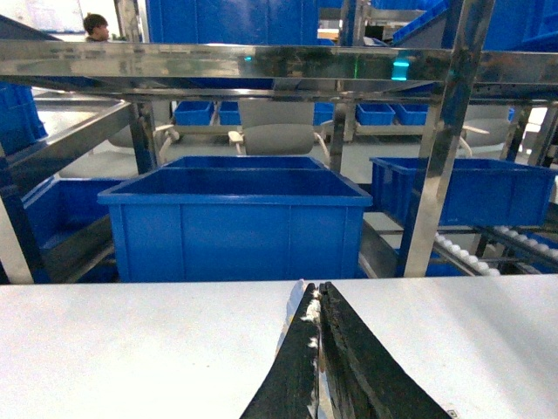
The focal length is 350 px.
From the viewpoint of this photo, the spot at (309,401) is 61 millimetres away.
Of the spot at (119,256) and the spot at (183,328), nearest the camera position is the spot at (183,328).
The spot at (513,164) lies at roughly 1127 millimetres from the camera.
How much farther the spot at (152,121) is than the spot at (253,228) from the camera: 497 millimetres.
